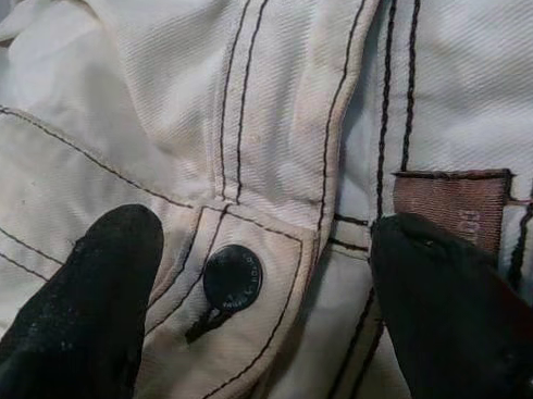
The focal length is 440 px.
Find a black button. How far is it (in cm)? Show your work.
Pixel: (232, 283)
Endpoints: (232, 245), (232, 312)
Apparent size = 312 - 245 = 67 px
True size ≈ 1.7 cm
Depth = focal length * true size / apparent size = 440 * 1.7 / 67 = 11.2 cm
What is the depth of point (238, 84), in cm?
11.5
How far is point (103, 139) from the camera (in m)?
0.141
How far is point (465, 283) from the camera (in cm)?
7.2
